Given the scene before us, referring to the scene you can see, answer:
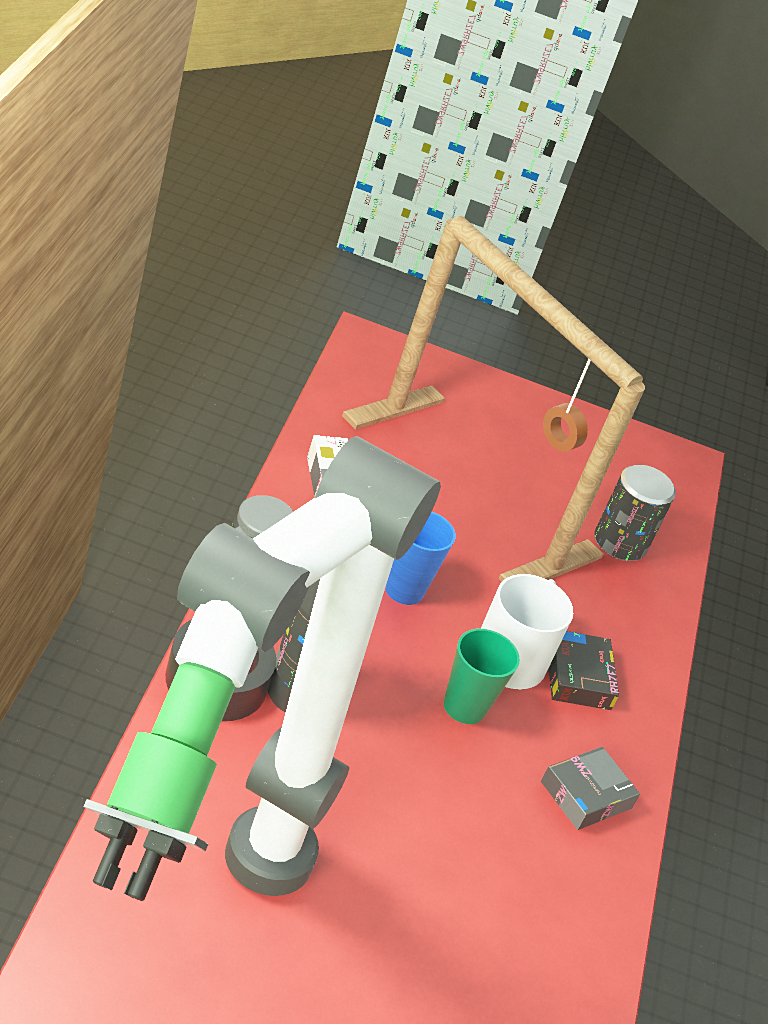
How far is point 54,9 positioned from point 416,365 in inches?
87.55

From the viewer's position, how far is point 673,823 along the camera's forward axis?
2.91m

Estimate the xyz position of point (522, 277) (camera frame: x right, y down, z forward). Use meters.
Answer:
(0.167, -0.283, 2.028)

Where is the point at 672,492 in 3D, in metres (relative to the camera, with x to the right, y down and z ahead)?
(0.368, -0.025, 2.140)

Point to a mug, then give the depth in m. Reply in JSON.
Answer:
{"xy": [535, 612], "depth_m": 2.000}

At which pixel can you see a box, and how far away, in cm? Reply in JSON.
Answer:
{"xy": [584, 671], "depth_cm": 197.6}

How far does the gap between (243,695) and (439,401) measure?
677 millimetres

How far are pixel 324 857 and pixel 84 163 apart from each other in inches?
33.75

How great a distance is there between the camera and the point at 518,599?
1.99 metres

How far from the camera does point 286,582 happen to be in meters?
1.22

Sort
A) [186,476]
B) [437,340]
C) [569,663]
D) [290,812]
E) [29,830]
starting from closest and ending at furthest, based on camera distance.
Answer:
[290,812]
[569,663]
[29,830]
[186,476]
[437,340]

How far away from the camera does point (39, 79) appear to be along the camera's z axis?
170.1 centimetres

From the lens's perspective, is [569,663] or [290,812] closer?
[290,812]

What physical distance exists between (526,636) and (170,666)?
0.41 meters

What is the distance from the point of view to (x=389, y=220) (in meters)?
3.89

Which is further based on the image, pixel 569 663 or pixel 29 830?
pixel 29 830

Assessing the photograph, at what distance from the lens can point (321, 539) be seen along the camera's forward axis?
4.113 feet

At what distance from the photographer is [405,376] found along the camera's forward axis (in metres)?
2.24

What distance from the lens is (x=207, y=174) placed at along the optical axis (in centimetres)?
405.9
